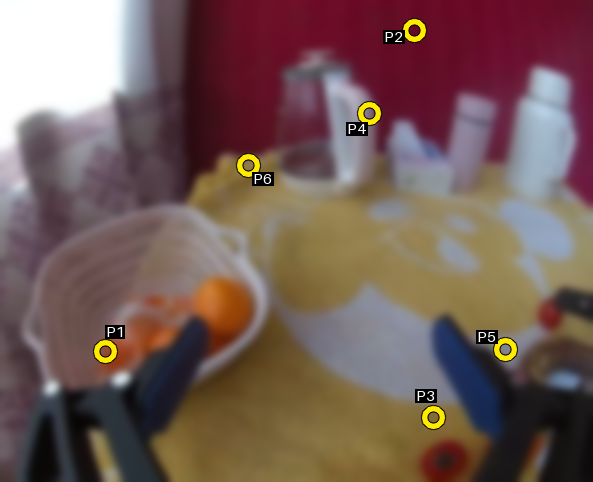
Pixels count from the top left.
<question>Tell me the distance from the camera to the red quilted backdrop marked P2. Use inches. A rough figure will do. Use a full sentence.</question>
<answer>The red quilted backdrop marked P2 sits about 24 inches away.</answer>
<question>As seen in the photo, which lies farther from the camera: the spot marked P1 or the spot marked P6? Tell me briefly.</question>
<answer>The spot marked P6 is further.</answer>
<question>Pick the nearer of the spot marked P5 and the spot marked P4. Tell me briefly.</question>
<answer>The spot marked P5 sits closer.</answer>
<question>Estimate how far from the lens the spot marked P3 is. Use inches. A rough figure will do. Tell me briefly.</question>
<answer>6 inches or so.</answer>
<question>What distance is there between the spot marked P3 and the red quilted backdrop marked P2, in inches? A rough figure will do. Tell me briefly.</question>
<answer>Looks like 35 inches.</answer>
